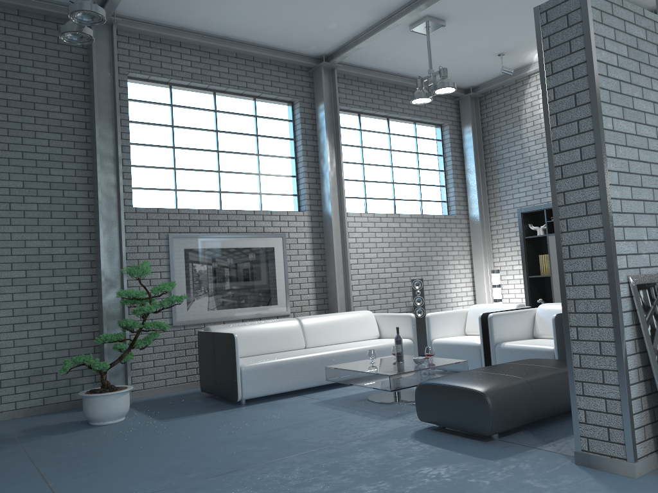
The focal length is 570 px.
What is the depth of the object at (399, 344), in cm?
517.0
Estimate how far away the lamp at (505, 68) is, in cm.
769.2
